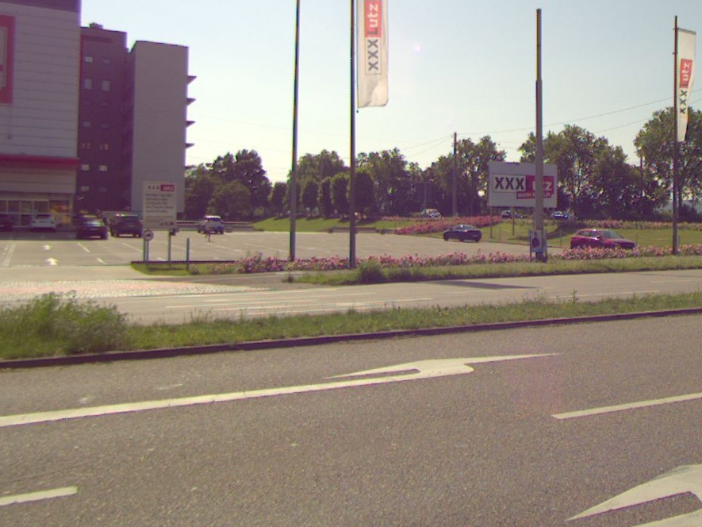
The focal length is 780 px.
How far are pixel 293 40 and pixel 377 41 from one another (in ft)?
24.0

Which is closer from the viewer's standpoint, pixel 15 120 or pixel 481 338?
pixel 481 338

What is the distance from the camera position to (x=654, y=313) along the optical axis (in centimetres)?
1004

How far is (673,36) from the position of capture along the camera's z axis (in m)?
33.8

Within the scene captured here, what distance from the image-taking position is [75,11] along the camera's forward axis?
8040cm

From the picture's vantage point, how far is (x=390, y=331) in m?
8.84

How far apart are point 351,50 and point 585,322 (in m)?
20.7

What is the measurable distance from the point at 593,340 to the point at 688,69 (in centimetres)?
3073

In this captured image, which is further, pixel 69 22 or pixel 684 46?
pixel 69 22

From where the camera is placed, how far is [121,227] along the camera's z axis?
62.2 meters

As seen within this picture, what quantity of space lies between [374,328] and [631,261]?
2039cm

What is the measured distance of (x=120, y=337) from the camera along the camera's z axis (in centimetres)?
821

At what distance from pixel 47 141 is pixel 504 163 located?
1733 inches

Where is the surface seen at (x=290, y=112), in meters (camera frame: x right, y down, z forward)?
(-2.50, -6.32, 34.52)

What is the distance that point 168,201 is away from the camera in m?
31.4

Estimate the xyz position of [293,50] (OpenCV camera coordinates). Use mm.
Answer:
(-2449, -8934, 34481)

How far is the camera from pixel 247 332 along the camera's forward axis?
27.8 feet

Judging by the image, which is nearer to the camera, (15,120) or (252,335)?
(252,335)

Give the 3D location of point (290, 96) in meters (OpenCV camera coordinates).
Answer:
(-2.52, -7.00, 34.60)

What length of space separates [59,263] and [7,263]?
1.56 m

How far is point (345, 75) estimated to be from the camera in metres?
28.2

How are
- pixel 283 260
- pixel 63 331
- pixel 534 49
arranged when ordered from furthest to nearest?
pixel 534 49
pixel 283 260
pixel 63 331

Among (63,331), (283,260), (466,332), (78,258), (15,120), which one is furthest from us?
(15,120)
